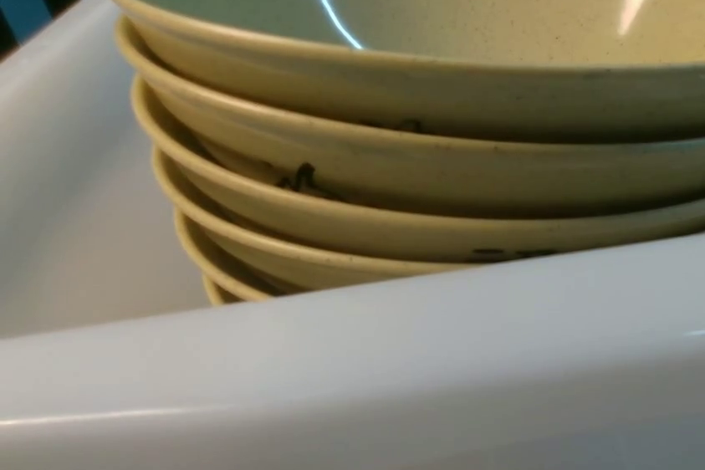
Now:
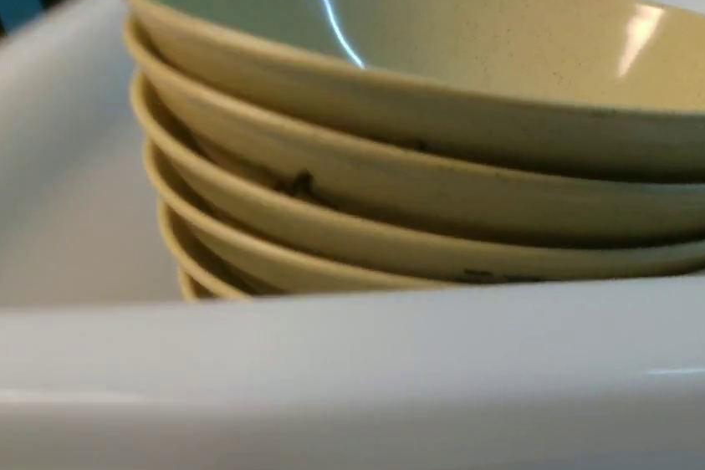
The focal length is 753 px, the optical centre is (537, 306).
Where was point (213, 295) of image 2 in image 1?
[237, 299]
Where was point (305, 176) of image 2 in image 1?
[307, 169]
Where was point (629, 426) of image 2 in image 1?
[644, 392]
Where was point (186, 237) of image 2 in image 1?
[203, 241]
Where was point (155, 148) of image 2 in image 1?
[161, 153]
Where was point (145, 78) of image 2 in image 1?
[143, 82]
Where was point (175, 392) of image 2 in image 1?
[191, 395]
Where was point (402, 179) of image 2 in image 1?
[401, 162]
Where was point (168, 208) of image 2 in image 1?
[182, 213]
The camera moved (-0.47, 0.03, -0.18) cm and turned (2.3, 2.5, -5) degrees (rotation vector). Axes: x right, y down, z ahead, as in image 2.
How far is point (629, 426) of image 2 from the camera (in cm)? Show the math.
Match in image 1: (644, 392)
Lens distortion: small
With the camera's turn undone = (644, 392) rotated by (-2.3, -2.5, 5) degrees = (602, 430)
Disparity in x = 602 − 629 = -27 px
Pixels from centre = 602 − 537 = 65 px
Depth = (focal length × move right − pixels from centre × move ahead) / disparity = (753 × (-0.47) − 65 × (-0.18)) / (-27) = (-353.91 − (-11.7)) / (-27) = -342.21 / (-27) = 12.7 cm
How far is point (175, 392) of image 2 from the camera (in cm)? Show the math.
Match in image 1: (191, 395)
Lens distortion: small
With the camera's turn undone = (191, 395) rotated by (-2.3, -2.5, 5) degrees = (141, 395)
Disparity in x = 141 − 175 = -34 px
Pixels from centre = 141 − 537 = -396 px
Depth = (focal length × move right − pixels from centre × move ahead) / disparity = (753 × (-0.47) − (-396) × (-0.18)) / (-34) = (-353.91 − 71.28) / (-34) = -425.19 / (-34) = 12.5 cm
